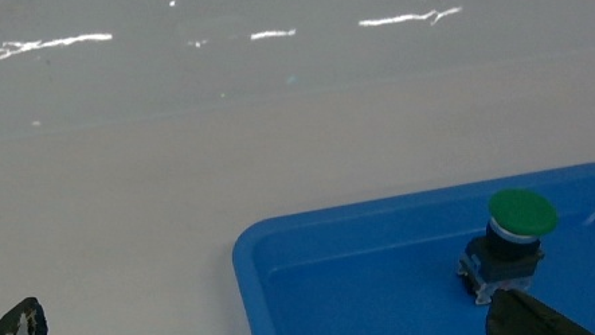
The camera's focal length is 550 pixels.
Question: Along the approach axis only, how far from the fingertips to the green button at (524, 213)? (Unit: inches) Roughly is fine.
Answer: 8

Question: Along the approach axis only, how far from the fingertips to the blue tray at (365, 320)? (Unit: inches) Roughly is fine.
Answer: 8

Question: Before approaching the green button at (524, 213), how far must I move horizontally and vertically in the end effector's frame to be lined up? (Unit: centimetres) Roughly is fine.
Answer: right: 17 and down: 11

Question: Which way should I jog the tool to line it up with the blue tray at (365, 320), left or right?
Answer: right

